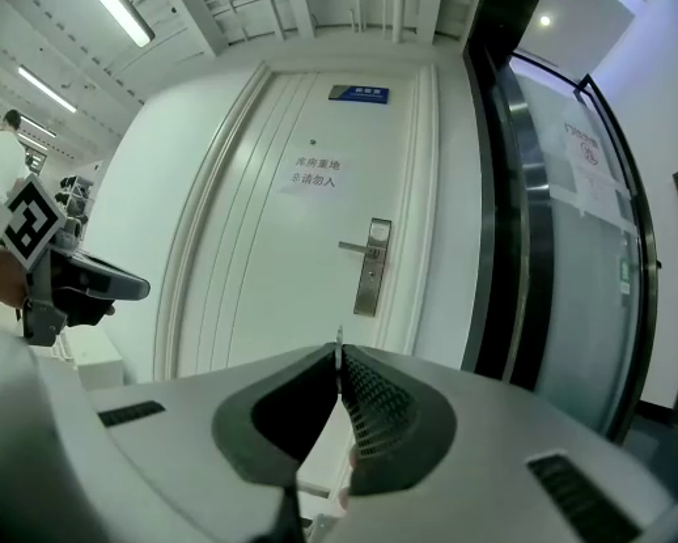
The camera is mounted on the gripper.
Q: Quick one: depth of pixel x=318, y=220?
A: 0.723 m
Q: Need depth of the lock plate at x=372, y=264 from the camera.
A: 0.676 m
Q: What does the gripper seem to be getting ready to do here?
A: Apparently unlock or open the door
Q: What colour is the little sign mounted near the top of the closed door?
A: Mostly blue
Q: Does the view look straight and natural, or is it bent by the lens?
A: Bent by a wide fisheye lens
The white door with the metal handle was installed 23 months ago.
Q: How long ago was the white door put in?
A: The white door was installed 23 months ago.
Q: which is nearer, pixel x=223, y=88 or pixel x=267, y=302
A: pixel x=267, y=302
